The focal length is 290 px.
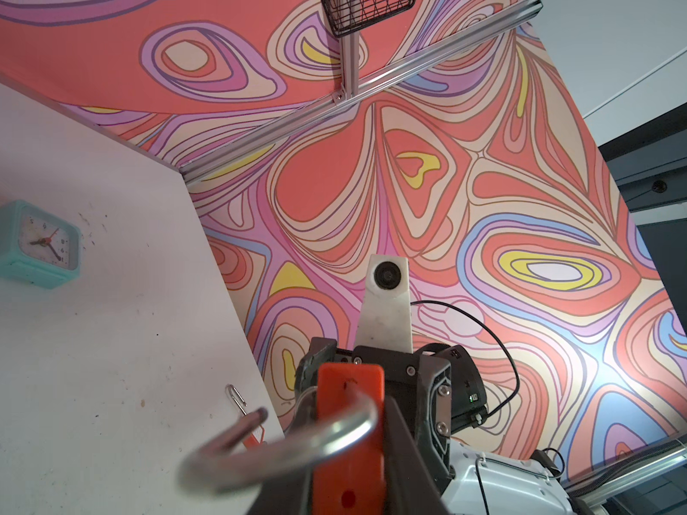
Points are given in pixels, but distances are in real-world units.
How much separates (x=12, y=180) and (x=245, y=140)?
460mm

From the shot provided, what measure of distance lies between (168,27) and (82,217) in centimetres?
27.3

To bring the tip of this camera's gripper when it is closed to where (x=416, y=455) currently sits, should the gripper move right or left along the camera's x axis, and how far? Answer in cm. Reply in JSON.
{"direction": "right", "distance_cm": 1.7}

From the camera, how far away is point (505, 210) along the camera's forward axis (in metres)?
0.689

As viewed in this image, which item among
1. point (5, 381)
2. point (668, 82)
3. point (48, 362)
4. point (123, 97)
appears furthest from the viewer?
point (668, 82)

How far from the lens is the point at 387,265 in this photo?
0.239 metres

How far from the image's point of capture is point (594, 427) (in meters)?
0.675

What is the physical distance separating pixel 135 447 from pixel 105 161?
0.384 m

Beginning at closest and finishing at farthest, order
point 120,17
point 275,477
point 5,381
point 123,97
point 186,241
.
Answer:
point 275,477 < point 5,381 < point 120,17 < point 123,97 < point 186,241

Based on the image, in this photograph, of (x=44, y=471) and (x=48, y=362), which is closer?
(x=44, y=471)

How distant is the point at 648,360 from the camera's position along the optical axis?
670mm

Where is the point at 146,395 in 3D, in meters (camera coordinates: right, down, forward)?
(-0.239, 0.156, 0.351)

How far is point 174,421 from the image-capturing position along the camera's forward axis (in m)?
0.376

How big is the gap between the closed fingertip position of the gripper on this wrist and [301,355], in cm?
65.2

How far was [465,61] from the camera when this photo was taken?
71.7 cm

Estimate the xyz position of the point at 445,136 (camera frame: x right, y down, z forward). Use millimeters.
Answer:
(251, -281, 707)

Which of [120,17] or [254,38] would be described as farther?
[254,38]

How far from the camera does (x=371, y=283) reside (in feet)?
0.779

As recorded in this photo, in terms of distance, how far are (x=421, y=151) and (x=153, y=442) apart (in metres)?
0.711

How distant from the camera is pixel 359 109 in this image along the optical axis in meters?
0.724

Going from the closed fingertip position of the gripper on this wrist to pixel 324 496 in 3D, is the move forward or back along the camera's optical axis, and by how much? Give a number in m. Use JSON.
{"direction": "back", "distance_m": 0.033}

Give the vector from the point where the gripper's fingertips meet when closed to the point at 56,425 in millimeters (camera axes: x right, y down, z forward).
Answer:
(-251, 87, 159)

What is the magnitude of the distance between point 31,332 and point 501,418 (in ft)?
2.718

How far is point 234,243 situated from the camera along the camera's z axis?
733 mm

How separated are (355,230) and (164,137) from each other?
0.446 metres

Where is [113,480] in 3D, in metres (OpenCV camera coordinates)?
(-0.222, 0.201, 0.280)

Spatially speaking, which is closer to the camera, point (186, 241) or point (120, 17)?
point (120, 17)
